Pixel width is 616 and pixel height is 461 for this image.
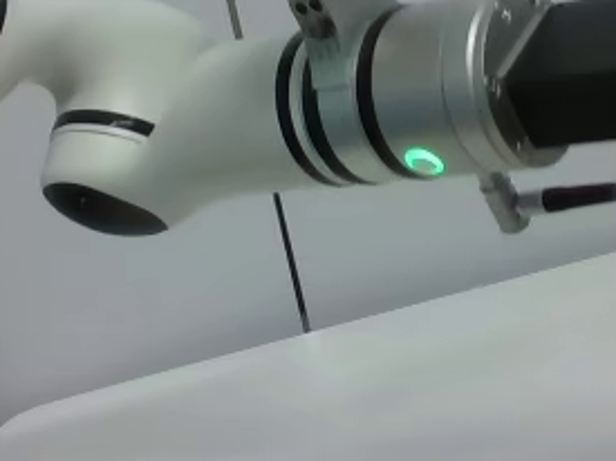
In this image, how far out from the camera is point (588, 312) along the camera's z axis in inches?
29.82

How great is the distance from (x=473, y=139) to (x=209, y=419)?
330 mm

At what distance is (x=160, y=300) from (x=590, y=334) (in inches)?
10.31

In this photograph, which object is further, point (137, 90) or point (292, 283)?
point (292, 283)

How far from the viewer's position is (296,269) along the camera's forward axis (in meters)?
0.847

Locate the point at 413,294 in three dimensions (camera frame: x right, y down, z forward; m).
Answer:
(0.067, 0.040, 0.864)

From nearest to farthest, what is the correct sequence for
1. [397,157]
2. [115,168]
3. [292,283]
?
[397,157], [115,168], [292,283]

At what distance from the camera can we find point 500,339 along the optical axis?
74.7cm

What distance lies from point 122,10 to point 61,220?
0.915ft

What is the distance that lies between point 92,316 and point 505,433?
0.300 metres

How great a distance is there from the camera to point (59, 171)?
54.8 centimetres

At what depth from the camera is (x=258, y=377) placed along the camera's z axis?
77.7cm

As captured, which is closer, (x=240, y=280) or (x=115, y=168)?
(x=115, y=168)

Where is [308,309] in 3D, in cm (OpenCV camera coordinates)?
(0.0, 4.9, 85.1)

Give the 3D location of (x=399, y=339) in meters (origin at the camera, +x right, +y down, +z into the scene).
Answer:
(0.053, 0.062, 0.787)

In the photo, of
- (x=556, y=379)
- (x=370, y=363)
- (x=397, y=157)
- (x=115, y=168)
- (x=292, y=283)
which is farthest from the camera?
(x=292, y=283)

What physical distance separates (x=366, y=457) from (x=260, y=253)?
229 mm

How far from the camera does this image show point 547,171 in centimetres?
86.2

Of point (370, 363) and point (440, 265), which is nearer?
point (370, 363)

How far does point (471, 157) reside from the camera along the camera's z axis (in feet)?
1.485

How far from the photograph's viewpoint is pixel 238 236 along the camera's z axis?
83.0 centimetres

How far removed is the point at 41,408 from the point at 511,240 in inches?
12.07

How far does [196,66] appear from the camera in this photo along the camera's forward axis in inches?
21.38
